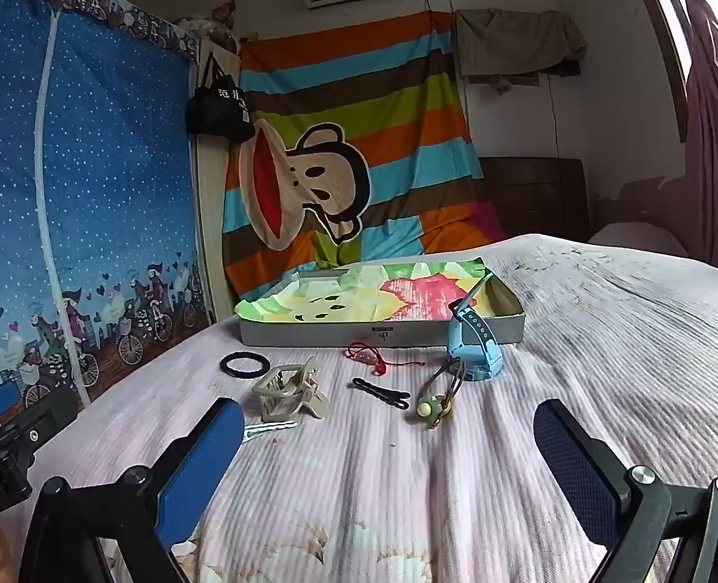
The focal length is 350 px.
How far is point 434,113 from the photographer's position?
5.296 feet

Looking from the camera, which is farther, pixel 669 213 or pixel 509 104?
pixel 509 104

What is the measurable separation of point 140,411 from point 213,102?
4.503 feet

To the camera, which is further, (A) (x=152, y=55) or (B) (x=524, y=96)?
(B) (x=524, y=96)

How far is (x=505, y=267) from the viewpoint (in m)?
0.60

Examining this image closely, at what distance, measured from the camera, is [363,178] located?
66.45 inches

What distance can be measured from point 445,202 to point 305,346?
4.476 feet

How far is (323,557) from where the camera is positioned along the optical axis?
0.455 ft

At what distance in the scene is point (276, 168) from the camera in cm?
159.5

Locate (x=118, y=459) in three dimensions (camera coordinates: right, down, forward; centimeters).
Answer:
(-18.9, 12.5, 19.5)

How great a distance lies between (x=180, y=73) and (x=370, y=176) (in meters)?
1.06

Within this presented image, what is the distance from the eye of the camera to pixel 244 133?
4.838 feet

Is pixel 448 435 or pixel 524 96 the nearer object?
pixel 448 435

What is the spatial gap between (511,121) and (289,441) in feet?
6.50

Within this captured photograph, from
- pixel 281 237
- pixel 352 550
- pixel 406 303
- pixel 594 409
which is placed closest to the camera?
pixel 352 550

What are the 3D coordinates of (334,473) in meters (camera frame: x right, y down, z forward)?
(-0.018, 0.117, 0.201)

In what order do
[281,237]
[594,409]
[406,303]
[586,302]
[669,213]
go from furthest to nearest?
[281,237] > [669,213] > [406,303] > [586,302] > [594,409]

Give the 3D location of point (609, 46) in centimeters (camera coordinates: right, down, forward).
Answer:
(121.4, -126.8, 105.7)

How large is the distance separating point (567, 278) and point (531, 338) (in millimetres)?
190

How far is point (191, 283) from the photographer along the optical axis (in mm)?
1232

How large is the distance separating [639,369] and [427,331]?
22.5cm

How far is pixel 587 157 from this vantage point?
1564 millimetres

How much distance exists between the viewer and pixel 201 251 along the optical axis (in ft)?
4.59
